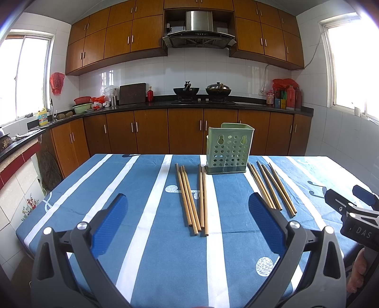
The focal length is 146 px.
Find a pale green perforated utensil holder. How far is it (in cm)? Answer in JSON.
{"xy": [228, 148], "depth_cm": 39.8}
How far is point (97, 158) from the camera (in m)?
0.519
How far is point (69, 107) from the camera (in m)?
1.671
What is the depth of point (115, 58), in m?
1.428
